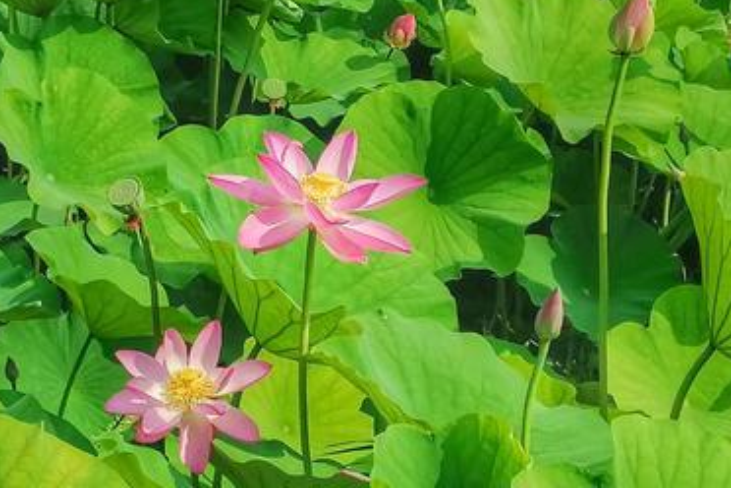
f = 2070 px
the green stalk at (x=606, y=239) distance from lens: 8 feet
